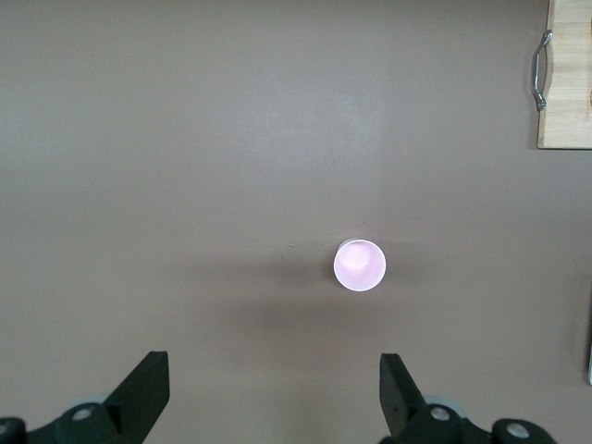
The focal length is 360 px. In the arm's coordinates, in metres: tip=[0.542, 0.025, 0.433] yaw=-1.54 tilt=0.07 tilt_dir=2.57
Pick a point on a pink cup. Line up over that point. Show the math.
Pink cup: pixel (361, 263)
Where the gripper would land: (303, 224)
Gap right in the image ≈ 0.095 m
Gap up in the image ≈ -0.064 m
Image right, in the arm's axes = (cos(yaw), sin(yaw)) = (cos(-1.54), sin(-1.54)) = (0.031, -1.000)
Image up, in the arm's axes = (-sin(yaw), cos(yaw)) = (1.000, 0.031)
Move = gap right × image right + gap up × image up = 0.095 × (0.031, -1.000) + (-0.064) × (1.000, 0.031) = (-0.061, -0.097) m
Goal = tip + move = (0.542, 0.025) + (-0.061, -0.097) = (0.481, -0.072) m
Length of the move = √((-0.061)² + (-0.097)²) = 0.115 m
Already lined up (within 0.02 m)? 0.115 ≥ 0.02, so no
